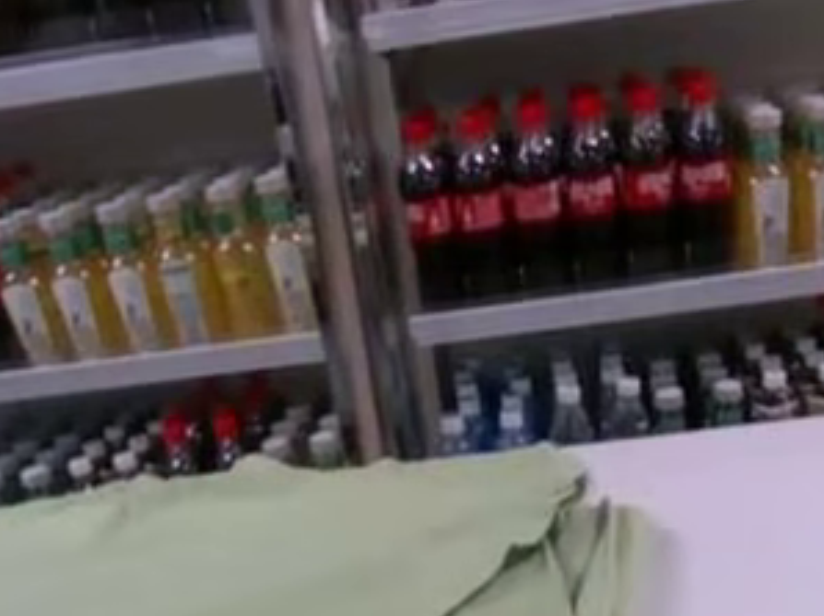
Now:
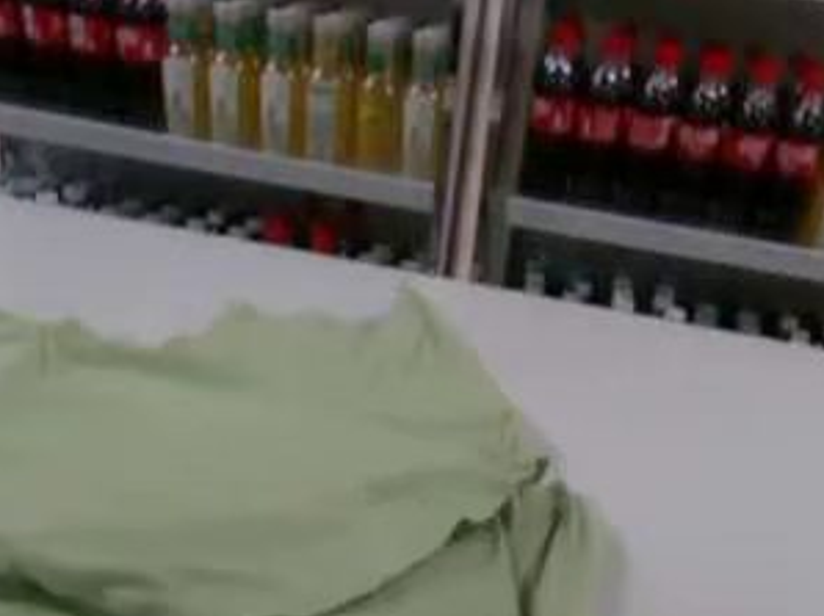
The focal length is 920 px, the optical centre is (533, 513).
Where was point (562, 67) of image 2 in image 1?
[424, 164]
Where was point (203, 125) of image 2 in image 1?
[65, 346]
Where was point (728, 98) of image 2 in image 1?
[611, 139]
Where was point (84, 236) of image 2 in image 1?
out of view
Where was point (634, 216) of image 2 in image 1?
[550, 296]
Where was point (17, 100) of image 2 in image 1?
out of view
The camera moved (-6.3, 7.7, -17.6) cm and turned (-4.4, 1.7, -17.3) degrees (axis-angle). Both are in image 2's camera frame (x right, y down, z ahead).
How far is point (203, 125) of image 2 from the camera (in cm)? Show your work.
In image 1: (65, 346)
Lens distortion: small
Without the rotation = (65, 346) rotated by (4.4, -1.7, 17.3) degrees = (104, 128)
Disparity in x = 104 - 203 = -99 px
Pixels from centre = 104 - 533 = -429 px
Depth = (focal length × move right - pixels from centre × move ahead) / disparity = (920 × (-6.3) - (-429) × (-17.6)) / (-99) = (-5796 - 7550.4) / (-99) = -13346.4 / (-99) = 134.8 cm
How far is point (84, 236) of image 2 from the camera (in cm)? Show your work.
In image 1: out of view, so can't triangulate
Depth ≈ 65.3 cm
